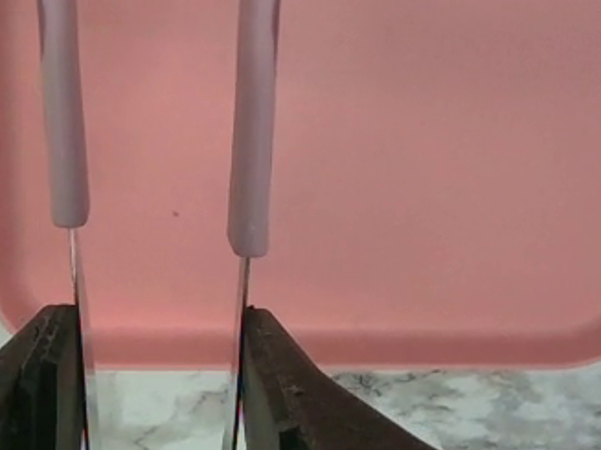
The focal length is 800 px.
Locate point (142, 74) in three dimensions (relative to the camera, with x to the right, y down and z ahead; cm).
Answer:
(-4.3, -4.1, 21.2)

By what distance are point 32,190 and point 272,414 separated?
0.492 ft

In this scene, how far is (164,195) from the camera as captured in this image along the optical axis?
23.2cm

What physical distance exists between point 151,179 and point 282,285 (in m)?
0.057

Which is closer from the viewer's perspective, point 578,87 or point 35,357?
point 35,357

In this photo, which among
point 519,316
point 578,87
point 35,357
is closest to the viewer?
point 35,357

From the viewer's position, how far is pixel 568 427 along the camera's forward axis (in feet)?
1.064

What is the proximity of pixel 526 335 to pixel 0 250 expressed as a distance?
179mm

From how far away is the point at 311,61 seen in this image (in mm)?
220

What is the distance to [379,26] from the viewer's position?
21.9 cm

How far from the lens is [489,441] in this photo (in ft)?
1.055

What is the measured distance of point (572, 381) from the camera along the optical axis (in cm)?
31.1

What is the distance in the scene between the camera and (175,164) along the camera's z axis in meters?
0.227

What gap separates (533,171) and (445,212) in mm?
29

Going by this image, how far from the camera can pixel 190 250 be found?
0.801 ft

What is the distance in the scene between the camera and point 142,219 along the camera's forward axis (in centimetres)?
23.5

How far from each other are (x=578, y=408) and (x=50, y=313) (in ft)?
0.800

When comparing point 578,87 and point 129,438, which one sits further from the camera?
point 129,438

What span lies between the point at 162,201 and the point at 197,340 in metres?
0.053

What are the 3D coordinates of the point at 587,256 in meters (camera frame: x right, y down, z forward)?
(0.092, 0.010, 0.275)

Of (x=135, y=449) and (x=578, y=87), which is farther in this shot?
(x=135, y=449)

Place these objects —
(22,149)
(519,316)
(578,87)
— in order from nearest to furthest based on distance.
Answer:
(22,149) → (578,87) → (519,316)

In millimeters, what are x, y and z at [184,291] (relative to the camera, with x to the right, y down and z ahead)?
(-38, 21, 251)
